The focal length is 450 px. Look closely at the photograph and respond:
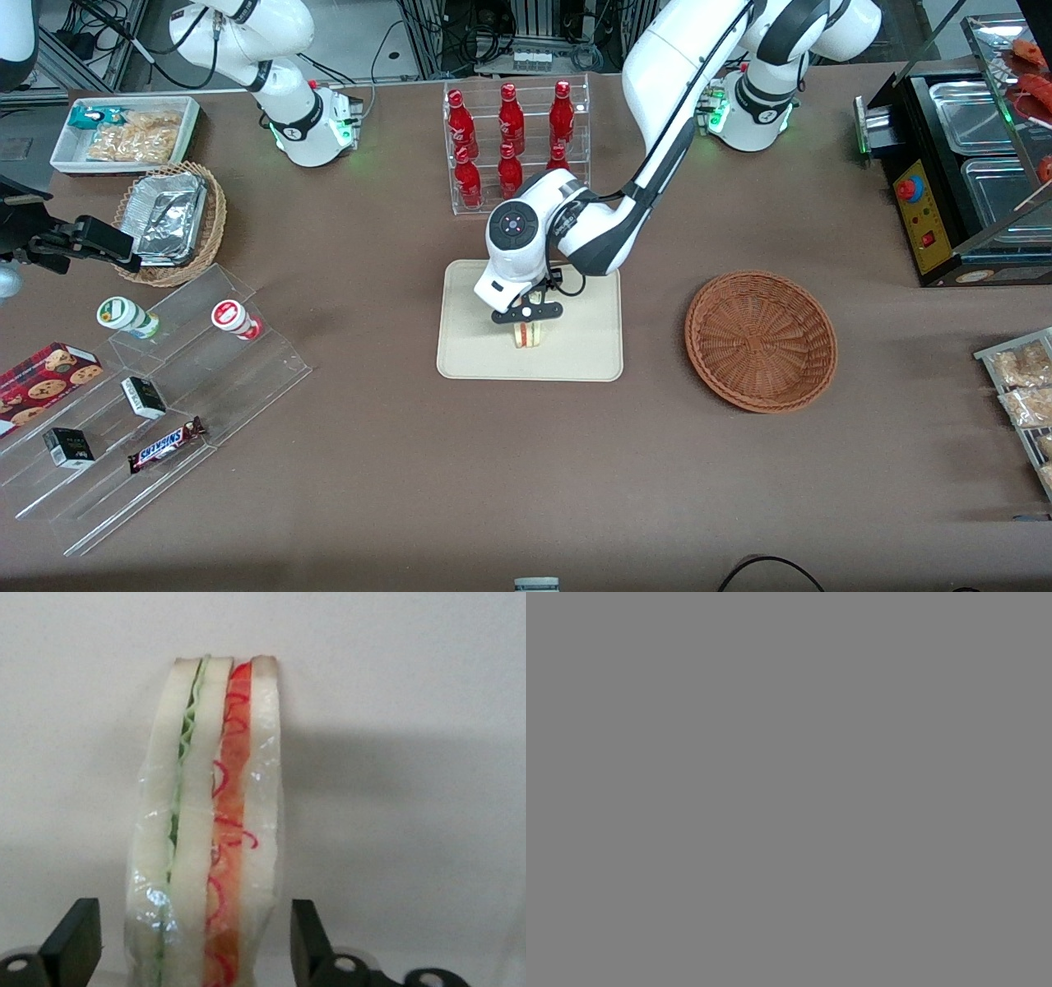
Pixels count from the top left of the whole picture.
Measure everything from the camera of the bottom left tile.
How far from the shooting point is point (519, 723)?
212mm

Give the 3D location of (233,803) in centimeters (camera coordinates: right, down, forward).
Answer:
(-1.0, 0.4, 14.9)

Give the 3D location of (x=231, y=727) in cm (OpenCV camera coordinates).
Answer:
(-1.2, -2.2, 15.9)

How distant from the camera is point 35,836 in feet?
0.723

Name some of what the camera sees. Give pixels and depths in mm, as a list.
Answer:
- sandwich (205,858): 142 mm

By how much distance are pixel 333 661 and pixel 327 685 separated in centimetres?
1.1

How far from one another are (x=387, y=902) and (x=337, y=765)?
0.079 m

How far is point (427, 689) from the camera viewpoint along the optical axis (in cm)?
20.6

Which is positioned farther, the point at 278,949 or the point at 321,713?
the point at 278,949

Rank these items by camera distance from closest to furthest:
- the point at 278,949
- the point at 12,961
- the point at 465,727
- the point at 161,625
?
1. the point at 12,961
2. the point at 161,625
3. the point at 465,727
4. the point at 278,949

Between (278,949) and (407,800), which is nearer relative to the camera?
(407,800)

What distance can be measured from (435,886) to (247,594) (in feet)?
0.554

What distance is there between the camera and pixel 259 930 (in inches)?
5.66

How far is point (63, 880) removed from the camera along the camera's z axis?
0.228m

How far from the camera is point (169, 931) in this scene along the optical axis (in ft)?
0.453

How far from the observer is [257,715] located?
0.163 metres

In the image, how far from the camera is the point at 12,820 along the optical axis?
21.7 centimetres

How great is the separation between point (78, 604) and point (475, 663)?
17.6 centimetres
